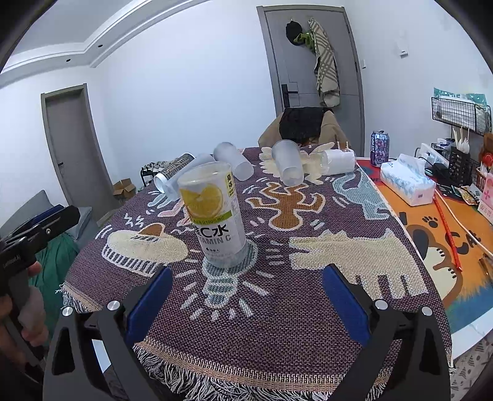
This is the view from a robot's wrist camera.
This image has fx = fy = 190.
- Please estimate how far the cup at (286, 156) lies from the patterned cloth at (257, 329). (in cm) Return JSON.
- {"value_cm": 39.4}
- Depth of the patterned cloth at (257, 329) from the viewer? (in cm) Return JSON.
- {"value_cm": 16.7}
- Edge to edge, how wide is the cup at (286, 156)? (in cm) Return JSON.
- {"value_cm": 6.3}
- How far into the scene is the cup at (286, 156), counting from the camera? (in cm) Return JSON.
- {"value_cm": 45.2}
